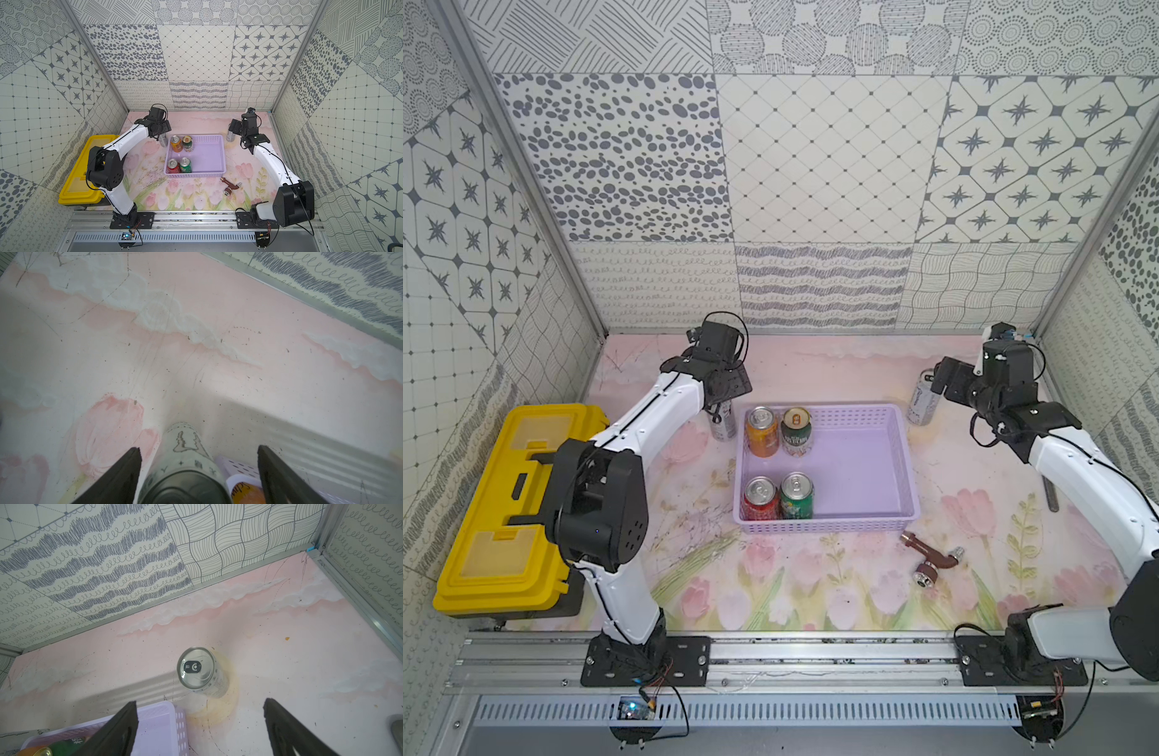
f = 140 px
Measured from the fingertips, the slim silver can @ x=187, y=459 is 12 mm away.
